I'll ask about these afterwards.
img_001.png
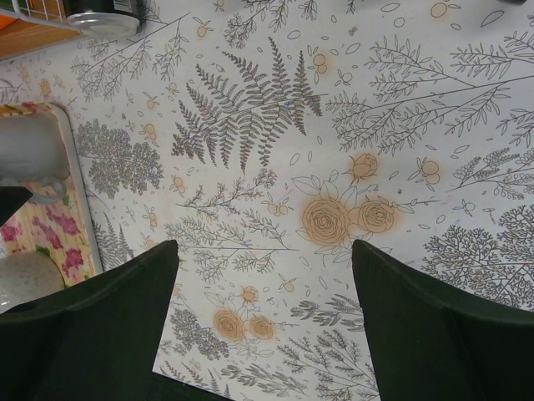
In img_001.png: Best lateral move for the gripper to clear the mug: right.
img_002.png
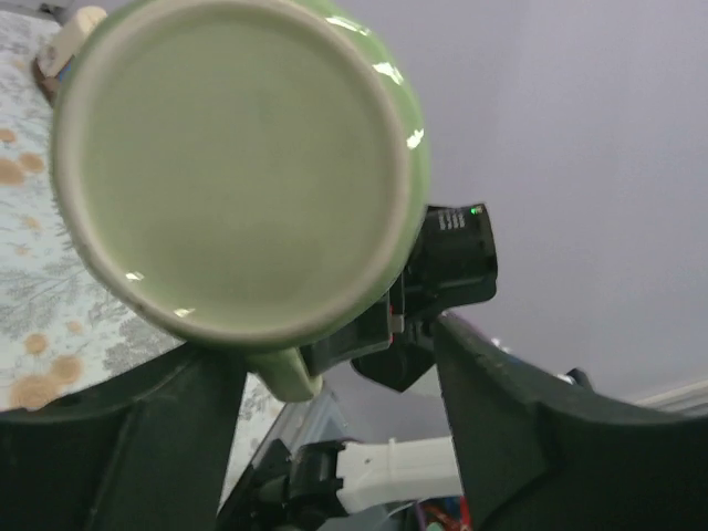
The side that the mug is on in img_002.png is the left.
